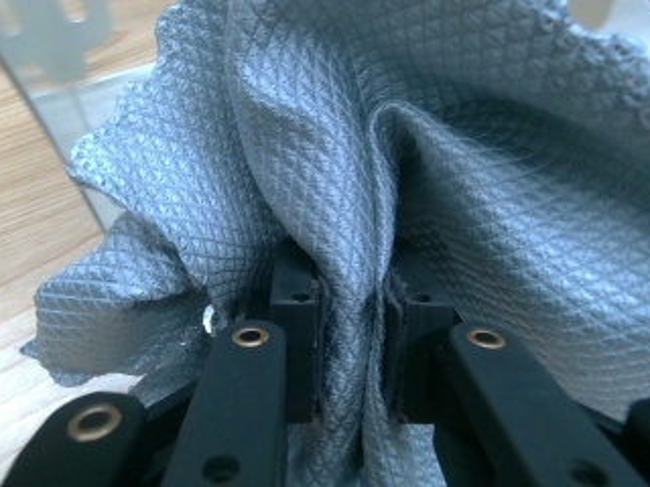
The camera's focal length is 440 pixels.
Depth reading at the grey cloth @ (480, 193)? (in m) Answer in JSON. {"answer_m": 0.087}
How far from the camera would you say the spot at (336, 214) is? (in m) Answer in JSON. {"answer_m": 0.084}
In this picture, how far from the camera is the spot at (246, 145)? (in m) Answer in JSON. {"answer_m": 0.087}
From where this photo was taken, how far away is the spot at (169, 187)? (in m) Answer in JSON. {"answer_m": 0.088}
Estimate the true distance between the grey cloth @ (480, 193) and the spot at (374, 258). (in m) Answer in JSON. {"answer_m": 0.024}
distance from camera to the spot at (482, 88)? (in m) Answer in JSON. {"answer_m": 0.084}
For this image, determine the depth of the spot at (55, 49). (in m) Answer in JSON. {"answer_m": 0.175}
